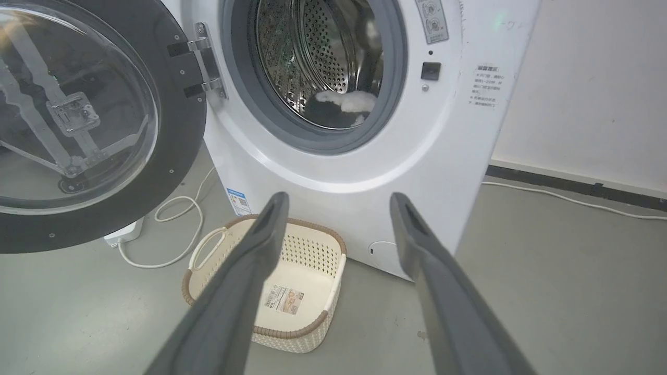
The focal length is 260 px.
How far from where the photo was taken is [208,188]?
0.980m

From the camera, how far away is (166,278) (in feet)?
2.205

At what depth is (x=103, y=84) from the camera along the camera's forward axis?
1.182ft

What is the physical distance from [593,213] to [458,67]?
30.91 inches

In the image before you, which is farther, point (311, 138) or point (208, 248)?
point (208, 248)

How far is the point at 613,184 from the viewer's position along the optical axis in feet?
2.373

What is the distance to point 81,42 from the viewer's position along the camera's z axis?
12.64 inches

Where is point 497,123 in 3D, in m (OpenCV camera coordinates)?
(0.206, -0.076, 0.311)

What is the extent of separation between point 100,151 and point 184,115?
0.477 feet

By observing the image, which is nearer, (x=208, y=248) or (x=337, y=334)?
(x=337, y=334)

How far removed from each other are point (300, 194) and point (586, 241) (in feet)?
2.530

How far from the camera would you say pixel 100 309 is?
2.011ft

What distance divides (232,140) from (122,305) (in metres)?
0.501

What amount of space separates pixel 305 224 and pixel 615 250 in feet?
2.638

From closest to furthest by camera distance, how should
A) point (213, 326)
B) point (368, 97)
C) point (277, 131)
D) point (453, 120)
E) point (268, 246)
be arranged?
point (213, 326), point (268, 246), point (453, 120), point (277, 131), point (368, 97)

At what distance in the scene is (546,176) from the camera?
80.5 cm

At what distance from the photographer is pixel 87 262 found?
0.737 meters

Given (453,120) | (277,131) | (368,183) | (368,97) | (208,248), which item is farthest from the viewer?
(208,248)

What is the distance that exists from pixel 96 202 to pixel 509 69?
0.626m

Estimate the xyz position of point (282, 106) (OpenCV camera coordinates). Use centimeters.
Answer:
(-10.8, -17.6, 57.0)

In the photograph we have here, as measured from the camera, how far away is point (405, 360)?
1.599 feet

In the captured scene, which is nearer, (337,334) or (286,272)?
(337,334)

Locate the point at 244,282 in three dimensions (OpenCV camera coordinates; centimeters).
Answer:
(-2.4, 2.7, 7.0)
